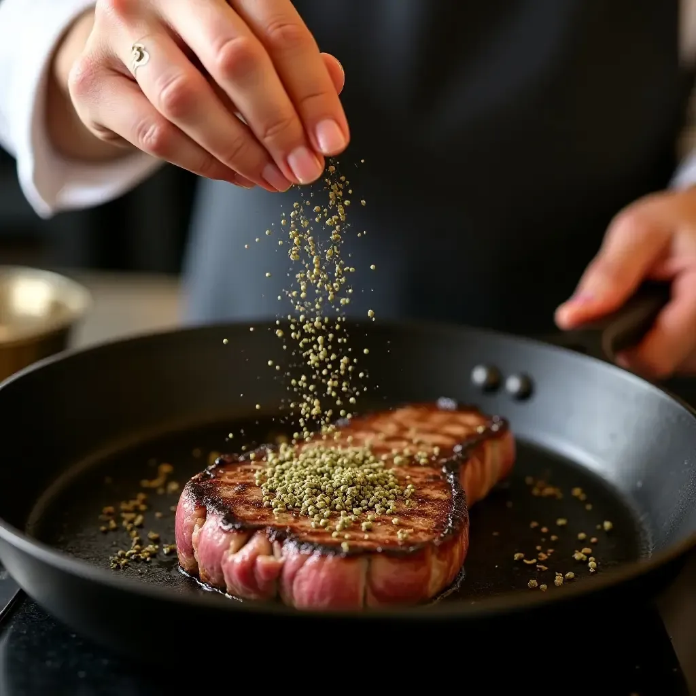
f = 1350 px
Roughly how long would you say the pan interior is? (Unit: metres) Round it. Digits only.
0.27
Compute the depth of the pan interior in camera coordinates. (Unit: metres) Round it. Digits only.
0.60
